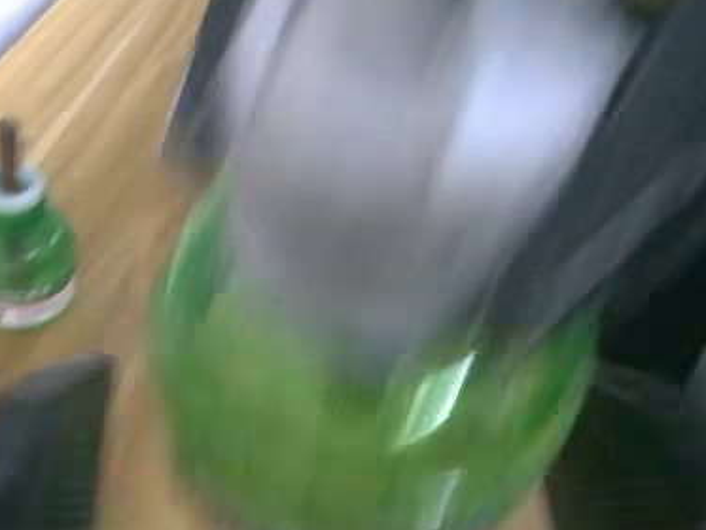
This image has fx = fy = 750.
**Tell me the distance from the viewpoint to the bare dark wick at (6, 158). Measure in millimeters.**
243 millimeters.

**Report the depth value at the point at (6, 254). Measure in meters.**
0.256 meters.

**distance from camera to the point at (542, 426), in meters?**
0.075 meters.

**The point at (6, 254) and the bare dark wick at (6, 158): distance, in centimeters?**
3.6 centimeters.

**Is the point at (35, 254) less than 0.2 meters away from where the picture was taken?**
No.

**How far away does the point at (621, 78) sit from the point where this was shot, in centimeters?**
6.5 centimeters.

